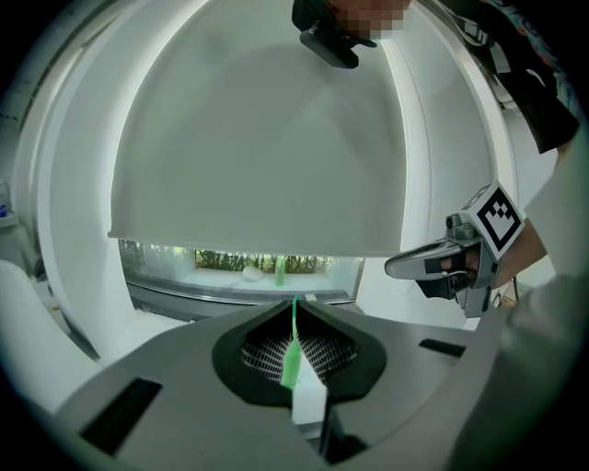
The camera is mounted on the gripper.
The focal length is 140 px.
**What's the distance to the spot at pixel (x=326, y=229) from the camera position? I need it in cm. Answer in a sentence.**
Looking through the camera, the spot at pixel (x=326, y=229) is about 29.2 centimetres away.

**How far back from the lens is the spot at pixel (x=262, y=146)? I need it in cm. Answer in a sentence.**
The spot at pixel (x=262, y=146) has a depth from the camera of 25.3 centimetres.

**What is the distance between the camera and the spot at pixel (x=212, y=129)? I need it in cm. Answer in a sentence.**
The camera is separated from the spot at pixel (x=212, y=129) by 23.7 centimetres.

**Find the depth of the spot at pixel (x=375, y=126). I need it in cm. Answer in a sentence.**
The distance from the camera to the spot at pixel (x=375, y=126) comes out to 25.9 centimetres.

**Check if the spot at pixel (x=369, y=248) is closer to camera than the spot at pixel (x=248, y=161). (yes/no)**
No

